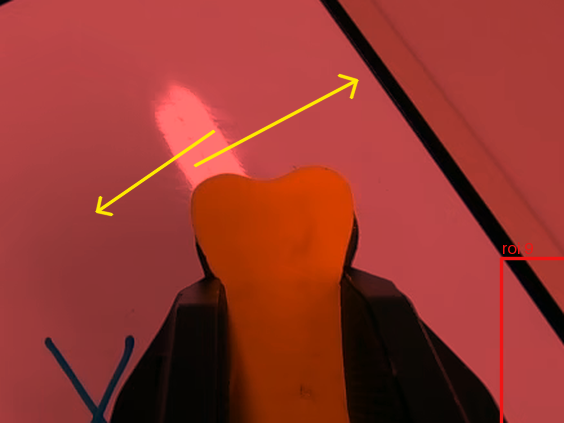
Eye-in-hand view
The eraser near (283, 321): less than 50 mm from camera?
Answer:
No
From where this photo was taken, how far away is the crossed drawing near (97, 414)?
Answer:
125 mm
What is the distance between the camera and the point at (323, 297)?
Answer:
91 mm
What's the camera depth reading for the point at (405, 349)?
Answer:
71 mm
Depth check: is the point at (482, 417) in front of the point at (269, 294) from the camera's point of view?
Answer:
Yes
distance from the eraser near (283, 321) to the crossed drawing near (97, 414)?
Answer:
68 mm
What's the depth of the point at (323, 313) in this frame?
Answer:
91 mm
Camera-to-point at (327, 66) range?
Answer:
162 mm
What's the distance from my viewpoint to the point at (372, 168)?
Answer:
151 mm
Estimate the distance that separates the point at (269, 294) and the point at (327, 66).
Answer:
94 mm
